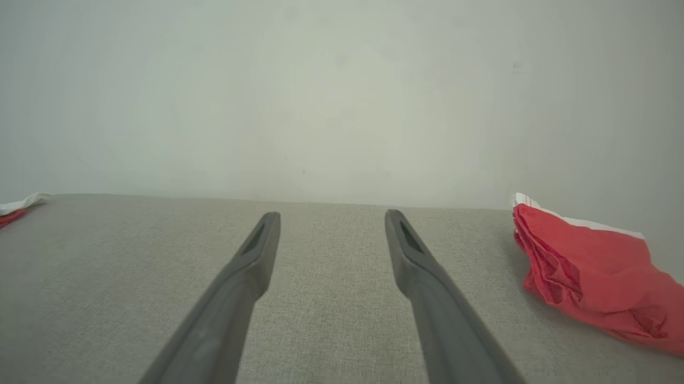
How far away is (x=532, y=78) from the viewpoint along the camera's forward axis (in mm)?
465

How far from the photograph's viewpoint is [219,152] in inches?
23.52

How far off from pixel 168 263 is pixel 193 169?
1.285 feet

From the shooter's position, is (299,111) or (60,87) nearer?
(299,111)

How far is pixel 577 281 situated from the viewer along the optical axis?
0.682 ft

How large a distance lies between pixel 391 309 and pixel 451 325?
0.19 m

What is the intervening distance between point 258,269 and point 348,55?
1.614 ft

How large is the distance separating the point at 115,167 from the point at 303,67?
54.7 centimetres

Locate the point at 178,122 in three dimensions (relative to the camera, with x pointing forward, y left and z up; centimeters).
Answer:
(58.4, 36.2, 15.3)

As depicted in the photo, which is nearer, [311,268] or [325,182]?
[311,268]

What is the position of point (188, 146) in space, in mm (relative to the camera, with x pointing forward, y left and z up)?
(603, 352, 105)

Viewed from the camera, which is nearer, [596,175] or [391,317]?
[391,317]

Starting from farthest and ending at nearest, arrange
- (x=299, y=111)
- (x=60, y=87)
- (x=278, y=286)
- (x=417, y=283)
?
(x=60, y=87)
(x=299, y=111)
(x=278, y=286)
(x=417, y=283)

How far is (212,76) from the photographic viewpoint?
1.760 ft

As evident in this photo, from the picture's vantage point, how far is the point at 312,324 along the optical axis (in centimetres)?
21.9

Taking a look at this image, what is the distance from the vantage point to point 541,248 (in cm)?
23.9

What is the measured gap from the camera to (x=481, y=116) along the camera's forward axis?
499mm

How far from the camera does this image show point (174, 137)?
1.965ft

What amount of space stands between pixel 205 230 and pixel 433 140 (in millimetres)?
436

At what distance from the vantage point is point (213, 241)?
33.2 centimetres

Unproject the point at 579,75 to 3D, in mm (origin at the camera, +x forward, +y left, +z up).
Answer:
(453, -416, 205)

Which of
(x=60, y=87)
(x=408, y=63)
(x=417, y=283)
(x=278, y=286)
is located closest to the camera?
(x=417, y=283)

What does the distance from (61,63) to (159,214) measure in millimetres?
496
